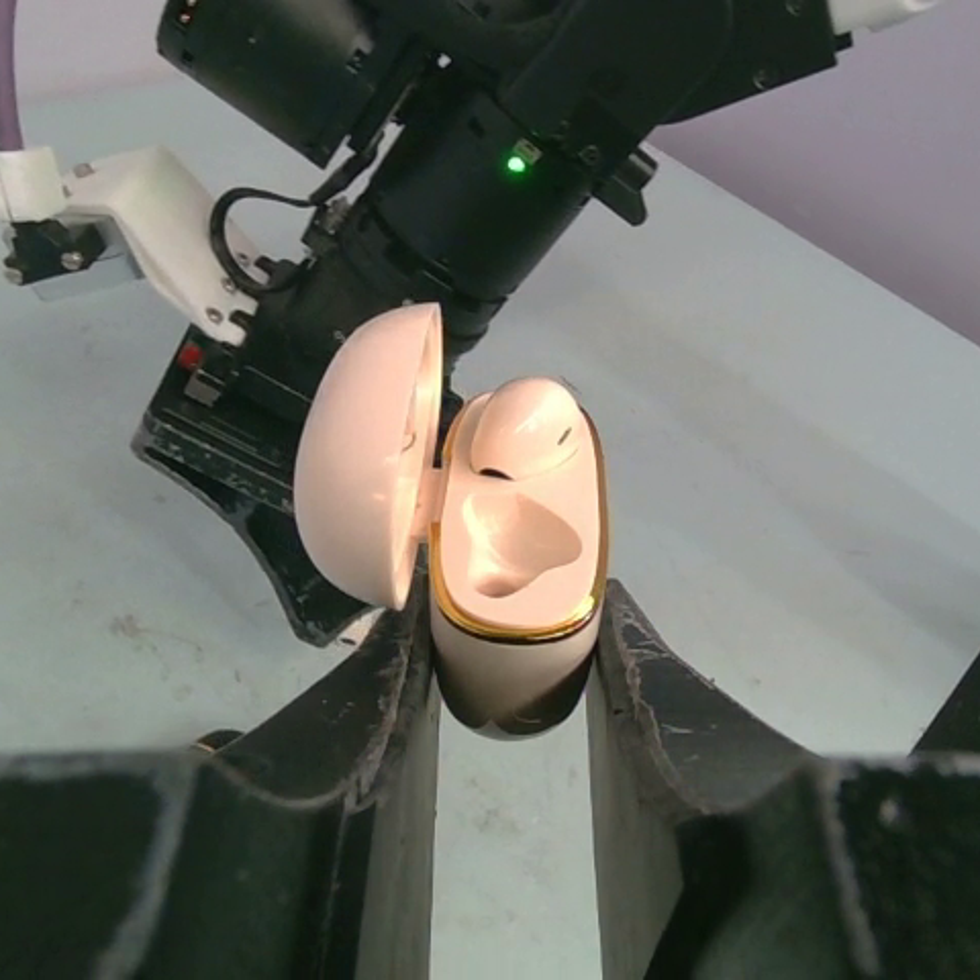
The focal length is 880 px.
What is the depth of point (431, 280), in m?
0.259
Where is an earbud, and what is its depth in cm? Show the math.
Position in the image: (529, 439)
Edges: (476, 428), (580, 428)
Size in pixels = 580 - 476 = 104 px
True size: about 1.5 cm
Distance = focal length * true size / size in pixels = 880 * 1.5 / 104 = 12.7 cm
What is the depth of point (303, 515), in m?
0.103
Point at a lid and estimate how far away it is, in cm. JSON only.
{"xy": [368, 439], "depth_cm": 10.1}
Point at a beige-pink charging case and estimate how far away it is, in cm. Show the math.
Position in the image: (517, 531)
Edges: (330, 363), (594, 643)
Size in pixels = sqrt((594 - 330)^2 + (643 - 363)^2) = 385 px
True size: about 4.8 cm
Distance = focal length * true size / size in pixels = 880 * 4.8 / 385 = 11.0 cm
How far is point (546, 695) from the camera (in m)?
0.110
